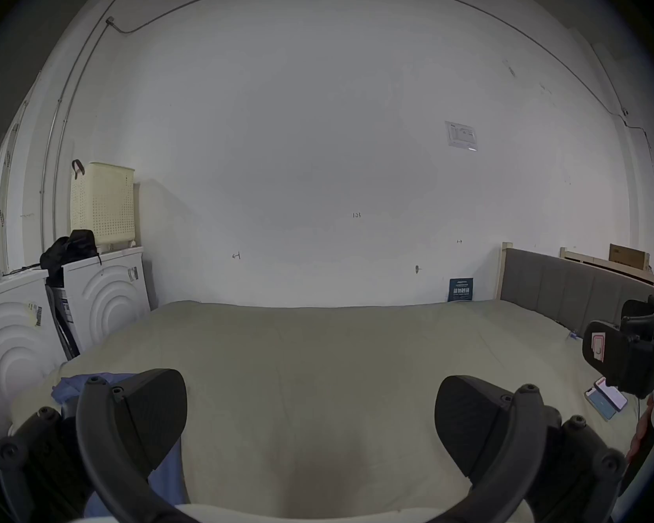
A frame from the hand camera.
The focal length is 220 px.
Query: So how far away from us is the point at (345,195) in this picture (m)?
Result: 1.096
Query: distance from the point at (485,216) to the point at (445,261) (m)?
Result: 0.395
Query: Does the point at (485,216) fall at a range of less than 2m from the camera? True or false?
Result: True.
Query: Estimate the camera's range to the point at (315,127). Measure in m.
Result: 1.037
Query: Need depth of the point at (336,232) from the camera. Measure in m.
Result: 1.121
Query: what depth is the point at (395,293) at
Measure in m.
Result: 1.174
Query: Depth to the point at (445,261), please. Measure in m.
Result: 1.153
